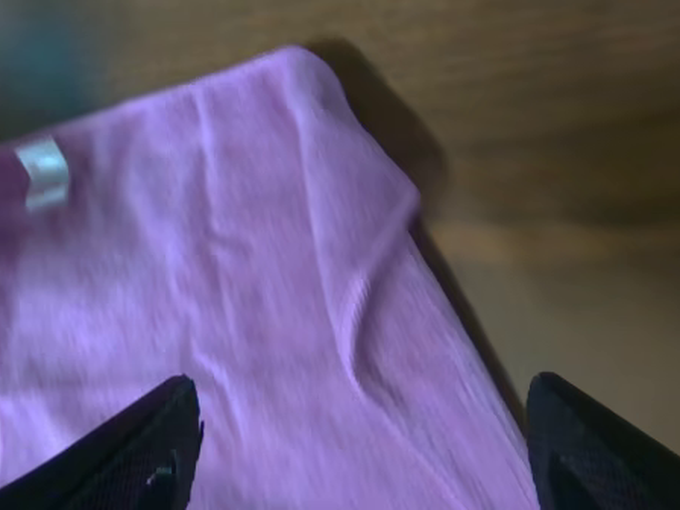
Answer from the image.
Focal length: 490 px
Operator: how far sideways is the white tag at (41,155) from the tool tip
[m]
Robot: About 0.166 m to the left.
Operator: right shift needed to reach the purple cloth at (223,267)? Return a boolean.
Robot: false
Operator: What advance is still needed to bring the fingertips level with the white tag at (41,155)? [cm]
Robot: 17.8 cm from the fingertips.
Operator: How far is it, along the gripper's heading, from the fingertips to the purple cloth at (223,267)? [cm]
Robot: Approx. 12.5 cm.
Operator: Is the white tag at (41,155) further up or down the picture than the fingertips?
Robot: The white tag at (41,155) is further up in the picture.
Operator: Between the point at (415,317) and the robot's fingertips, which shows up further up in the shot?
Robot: The point at (415,317) is further up in the shot.
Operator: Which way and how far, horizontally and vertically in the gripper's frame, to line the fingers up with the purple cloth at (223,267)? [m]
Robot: Shift 0.061 m to the left and 0.036 m down.
